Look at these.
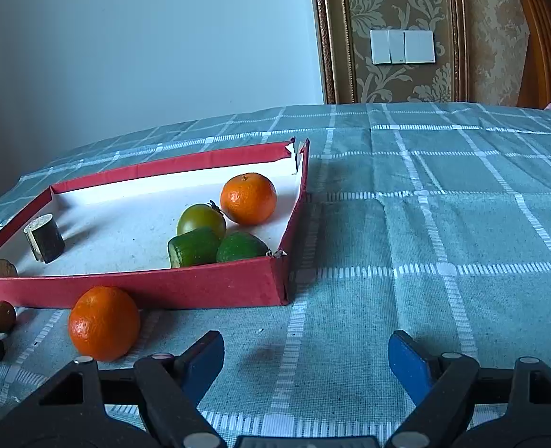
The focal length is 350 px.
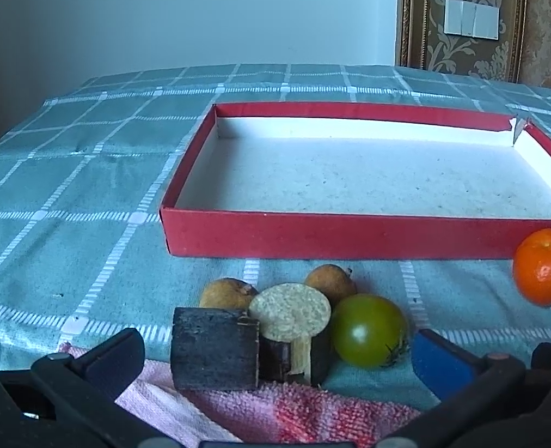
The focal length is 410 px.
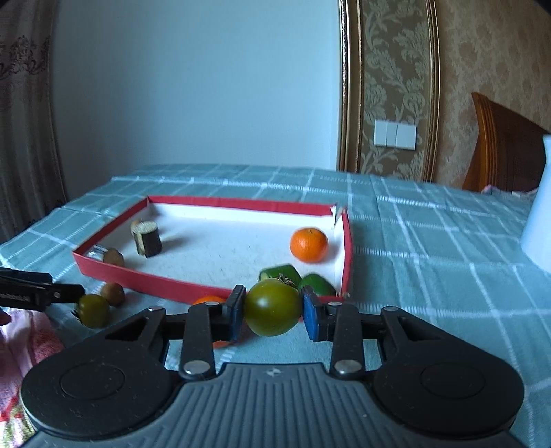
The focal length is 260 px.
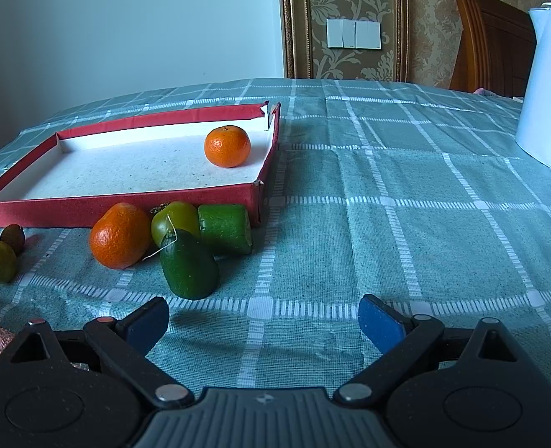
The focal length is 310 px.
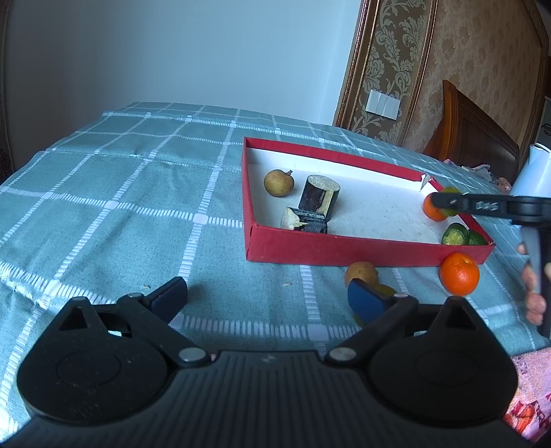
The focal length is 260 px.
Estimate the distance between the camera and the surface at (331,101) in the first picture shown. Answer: 82 centimeters
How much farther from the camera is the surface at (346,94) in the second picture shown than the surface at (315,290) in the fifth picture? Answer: 34 centimeters
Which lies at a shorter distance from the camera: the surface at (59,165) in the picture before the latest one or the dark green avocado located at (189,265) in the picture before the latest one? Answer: the dark green avocado located at (189,265) in the picture before the latest one
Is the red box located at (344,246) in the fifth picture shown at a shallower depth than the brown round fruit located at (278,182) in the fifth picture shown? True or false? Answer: true
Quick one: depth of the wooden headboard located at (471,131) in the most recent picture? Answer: 107 centimeters
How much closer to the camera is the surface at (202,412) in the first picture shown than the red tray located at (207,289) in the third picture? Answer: 7 centimeters
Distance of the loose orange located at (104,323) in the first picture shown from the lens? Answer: 17 centimeters
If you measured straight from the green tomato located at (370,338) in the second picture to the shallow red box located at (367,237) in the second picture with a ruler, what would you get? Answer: 8 centimeters
